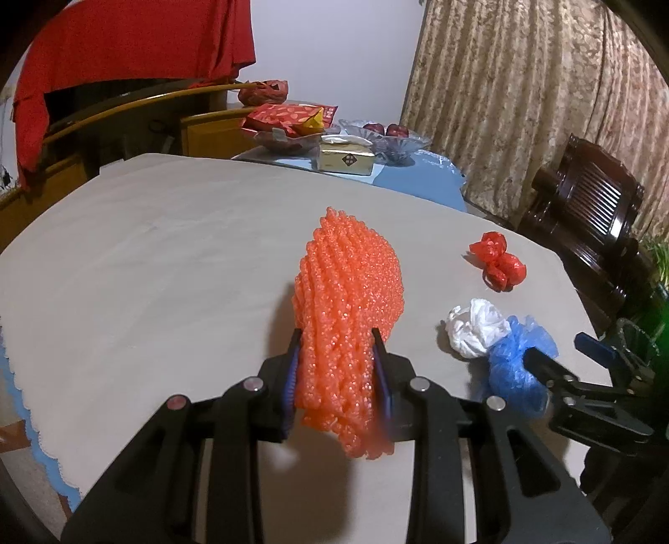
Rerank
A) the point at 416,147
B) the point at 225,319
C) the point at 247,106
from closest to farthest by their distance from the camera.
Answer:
the point at 225,319 < the point at 416,147 < the point at 247,106

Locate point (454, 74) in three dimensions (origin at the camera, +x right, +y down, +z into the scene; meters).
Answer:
(1.030, -1.763, 1.570)

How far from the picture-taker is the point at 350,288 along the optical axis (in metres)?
0.125

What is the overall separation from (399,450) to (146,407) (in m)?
0.194

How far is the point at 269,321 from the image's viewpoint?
0.223 meters

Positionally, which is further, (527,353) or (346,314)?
(527,353)

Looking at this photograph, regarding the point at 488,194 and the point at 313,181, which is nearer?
the point at 313,181

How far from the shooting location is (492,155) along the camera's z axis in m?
1.699

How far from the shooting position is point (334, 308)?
0.114 meters

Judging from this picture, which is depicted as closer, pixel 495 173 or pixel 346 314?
pixel 346 314

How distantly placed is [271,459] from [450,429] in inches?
5.36

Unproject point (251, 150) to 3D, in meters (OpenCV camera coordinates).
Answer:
(-0.232, -0.335, 0.609)

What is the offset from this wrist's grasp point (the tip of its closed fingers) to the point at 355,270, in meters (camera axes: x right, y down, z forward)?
(0.010, -0.037, 0.006)

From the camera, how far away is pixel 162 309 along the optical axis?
211 mm

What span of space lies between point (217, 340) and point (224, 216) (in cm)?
21.4

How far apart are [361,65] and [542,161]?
1616 mm

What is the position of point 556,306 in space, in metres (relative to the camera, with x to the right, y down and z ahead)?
(0.342, 0.049, 0.292)

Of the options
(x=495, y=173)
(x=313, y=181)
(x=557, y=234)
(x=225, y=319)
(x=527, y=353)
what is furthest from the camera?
(x=495, y=173)

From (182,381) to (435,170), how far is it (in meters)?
0.781

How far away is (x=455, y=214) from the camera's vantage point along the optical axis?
45.2 centimetres

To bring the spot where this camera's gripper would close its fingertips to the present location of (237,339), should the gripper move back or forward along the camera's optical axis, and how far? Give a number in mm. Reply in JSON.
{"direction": "forward", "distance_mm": 73}

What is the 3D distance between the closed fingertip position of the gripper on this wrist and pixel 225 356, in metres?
0.113

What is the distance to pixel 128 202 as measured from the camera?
363 millimetres

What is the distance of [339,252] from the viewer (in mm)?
146

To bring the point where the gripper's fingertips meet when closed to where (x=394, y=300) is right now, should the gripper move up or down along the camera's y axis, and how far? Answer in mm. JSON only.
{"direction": "up", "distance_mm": 20}

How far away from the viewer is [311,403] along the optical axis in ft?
0.257

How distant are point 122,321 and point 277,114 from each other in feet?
1.994
